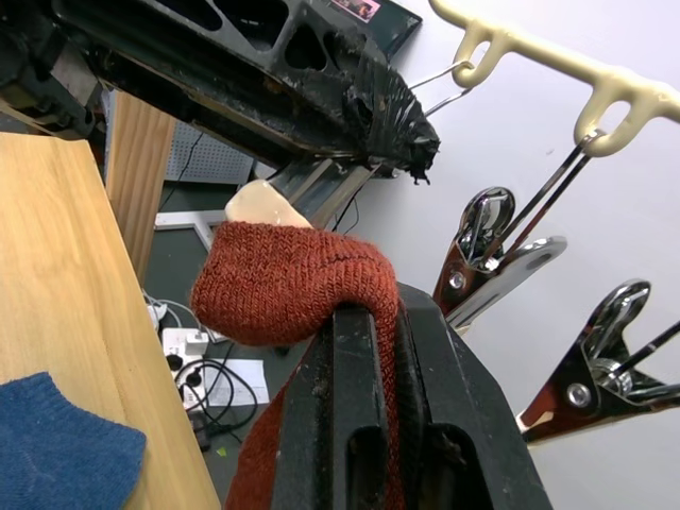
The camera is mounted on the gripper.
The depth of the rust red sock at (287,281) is 8 cm.
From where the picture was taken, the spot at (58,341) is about 27 cm away.
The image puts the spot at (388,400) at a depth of 7 cm.
